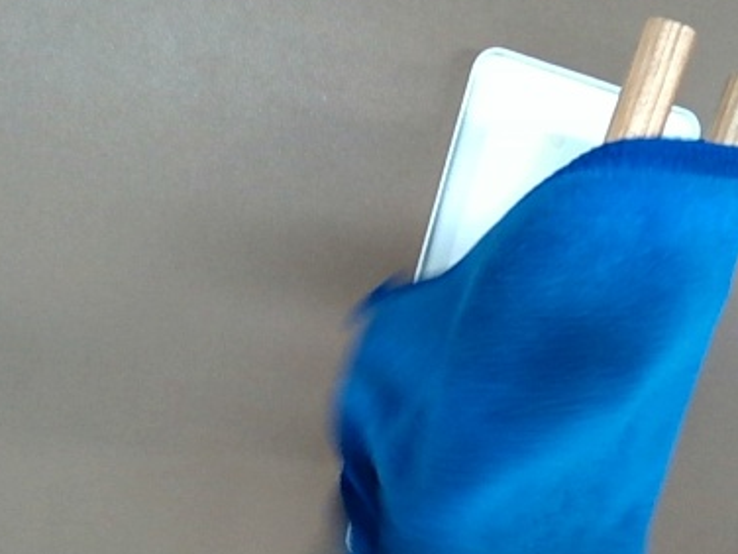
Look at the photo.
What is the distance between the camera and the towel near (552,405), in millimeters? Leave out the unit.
152
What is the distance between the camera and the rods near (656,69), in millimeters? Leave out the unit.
204
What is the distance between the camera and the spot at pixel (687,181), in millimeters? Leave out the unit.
154
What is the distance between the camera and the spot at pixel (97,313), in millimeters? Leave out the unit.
346
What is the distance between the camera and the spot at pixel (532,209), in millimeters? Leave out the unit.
163
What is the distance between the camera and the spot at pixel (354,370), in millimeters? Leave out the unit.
186
